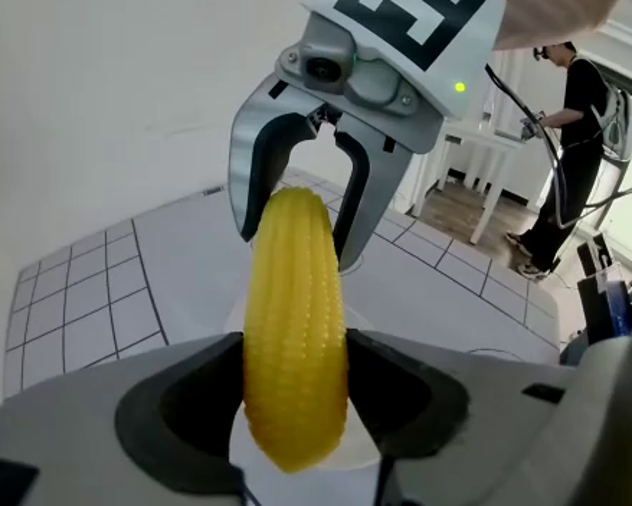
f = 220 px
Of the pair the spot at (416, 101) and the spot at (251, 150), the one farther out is the spot at (251, 150).
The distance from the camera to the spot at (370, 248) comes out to 0.295 m.
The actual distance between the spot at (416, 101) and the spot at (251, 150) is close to 0.101 m.
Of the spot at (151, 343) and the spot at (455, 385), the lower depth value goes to the spot at (455, 385).
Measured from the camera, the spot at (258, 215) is 0.146 m away.
